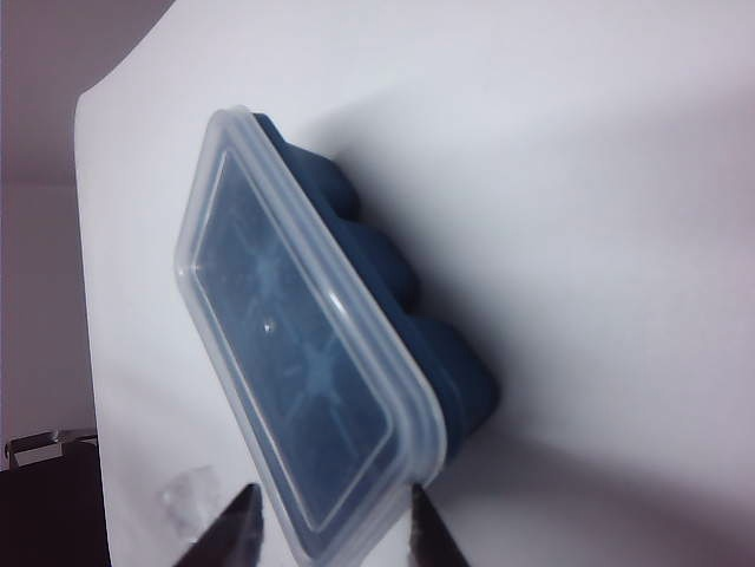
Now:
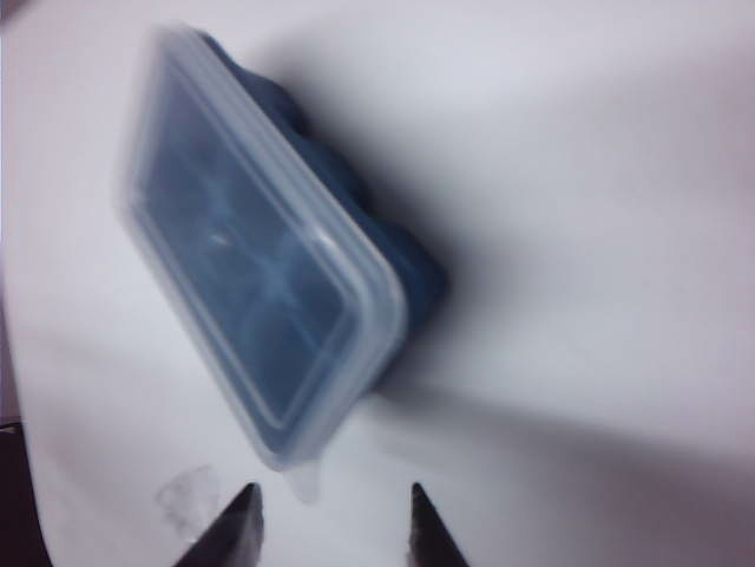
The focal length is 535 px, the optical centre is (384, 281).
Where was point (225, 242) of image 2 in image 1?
[273, 327]
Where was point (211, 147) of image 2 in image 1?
[261, 232]
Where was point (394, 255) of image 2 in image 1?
[440, 371]
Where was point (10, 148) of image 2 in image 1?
[96, 189]
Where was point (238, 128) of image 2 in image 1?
[287, 219]
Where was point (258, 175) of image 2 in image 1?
[304, 269]
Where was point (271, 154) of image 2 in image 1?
[317, 249]
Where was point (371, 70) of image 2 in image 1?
[426, 151]
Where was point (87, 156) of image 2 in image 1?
[161, 206]
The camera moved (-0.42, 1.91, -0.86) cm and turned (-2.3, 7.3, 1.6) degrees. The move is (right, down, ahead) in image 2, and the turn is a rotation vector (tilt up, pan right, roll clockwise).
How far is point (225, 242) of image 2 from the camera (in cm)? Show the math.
Same point in image 1: (273, 327)
Lens distortion: small
Without the rotation = (273, 327) rotated by (2.3, -7.3, -1.6) degrees = (201, 311)
Parallax in y = 311 - 242 = 69 px
Pixels from centre = 311 - 281 = 30 px
Depth = (focal length · move down - pixels from centre · move ahead) / parallax = (535 · 1.91 - 30 · (-0.86)) / 69 = (1021.85 - (-25.8)) / 69 = 1047.65 / 69 = 15.2 cm
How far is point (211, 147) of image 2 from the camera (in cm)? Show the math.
Same point in image 1: (261, 232)
Lens distortion: small
Without the rotation = (261, 232) rotated by (2.3, -7.3, -1.6) degrees = (184, 212)
Parallax in y = 212 - 147 = 65 px
Pixels from centre = 212 - 281 = -69 px
Depth = (focal length · move down - pixels from centre · move ahead) / parallax = (535 · 1.91 - (-69) · (-0.86)) / 65 = (1021.85 - 59.34) / 65 = 962.51 / 65 = 14.8 cm
